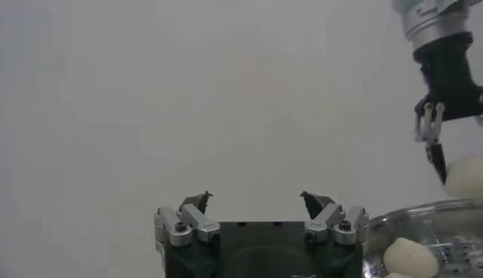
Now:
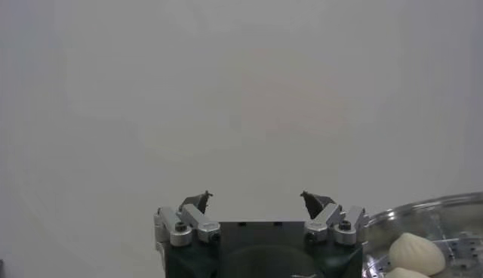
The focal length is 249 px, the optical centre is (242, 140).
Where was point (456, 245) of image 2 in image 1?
[449, 249]
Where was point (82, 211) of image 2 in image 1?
[77, 215]
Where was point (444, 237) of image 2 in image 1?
[437, 242]
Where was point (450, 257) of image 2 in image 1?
[444, 261]
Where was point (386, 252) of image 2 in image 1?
[380, 257]
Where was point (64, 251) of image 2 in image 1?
[58, 255]
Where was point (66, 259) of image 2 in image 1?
[60, 264]
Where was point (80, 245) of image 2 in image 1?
[75, 250]
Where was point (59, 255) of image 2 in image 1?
[54, 260]
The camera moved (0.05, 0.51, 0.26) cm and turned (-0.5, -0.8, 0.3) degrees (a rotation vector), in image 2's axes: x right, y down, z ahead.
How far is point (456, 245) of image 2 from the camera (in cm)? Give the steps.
Match in image 1: (449, 249)
Lens distortion: small
With the camera's turn undone = (449, 249) rotated by (0.5, 0.8, -0.3) degrees = (455, 247)
Disparity in y = 247 - 245 = 2 px, too small to triangulate
Depth by eye ≈ 41.2 cm
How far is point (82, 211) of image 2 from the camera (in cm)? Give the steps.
Match in image 1: (77, 215)
Lens distortion: small
With the camera's turn undone = (77, 215) rotated by (0.5, 0.8, -0.3) degrees = (83, 213)
Disparity in y = 213 - 211 = 2 px, too small to triangulate
Depth by eye ≈ 53.1 cm
